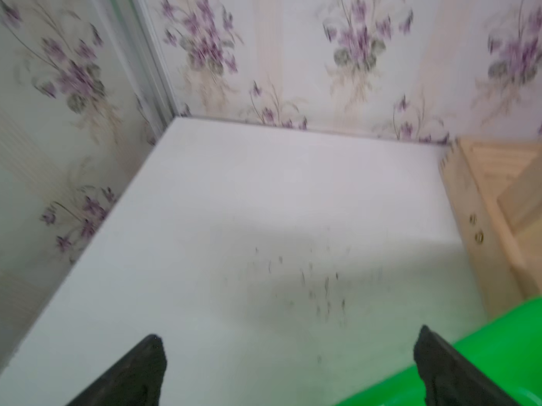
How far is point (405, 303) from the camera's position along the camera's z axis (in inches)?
9.87

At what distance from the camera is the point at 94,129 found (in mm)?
361

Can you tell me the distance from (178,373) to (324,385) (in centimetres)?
12.9

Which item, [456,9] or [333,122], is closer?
[456,9]

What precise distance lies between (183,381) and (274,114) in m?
0.356

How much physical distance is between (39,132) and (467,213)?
0.480 metres

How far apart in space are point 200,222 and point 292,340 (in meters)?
0.170

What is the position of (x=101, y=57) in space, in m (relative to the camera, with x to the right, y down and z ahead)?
(-0.220, -0.179, 0.357)

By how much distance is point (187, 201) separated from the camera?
1.159 ft

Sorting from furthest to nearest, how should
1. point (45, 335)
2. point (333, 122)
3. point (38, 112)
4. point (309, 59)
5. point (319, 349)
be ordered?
point (333, 122) > point (309, 59) > point (38, 112) > point (45, 335) > point (319, 349)

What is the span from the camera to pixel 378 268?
0.902 feet

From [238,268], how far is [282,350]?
92 millimetres

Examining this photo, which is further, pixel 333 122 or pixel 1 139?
pixel 333 122

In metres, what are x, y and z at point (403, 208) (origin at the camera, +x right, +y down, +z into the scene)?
(0.170, 0.006, 0.317)

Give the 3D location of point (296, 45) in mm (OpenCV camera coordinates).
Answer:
(36, -201, 350)

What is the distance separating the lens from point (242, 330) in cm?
25.4

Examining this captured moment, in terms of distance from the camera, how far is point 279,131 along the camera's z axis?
42.6 cm

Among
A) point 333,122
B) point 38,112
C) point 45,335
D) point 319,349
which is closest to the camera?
point 319,349

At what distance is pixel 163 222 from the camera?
33.6 centimetres

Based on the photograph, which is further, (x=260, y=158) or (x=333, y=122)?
(x=333, y=122)

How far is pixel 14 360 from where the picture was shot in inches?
10.23

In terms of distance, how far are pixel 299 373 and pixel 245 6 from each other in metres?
0.393

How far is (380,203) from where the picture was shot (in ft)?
1.070
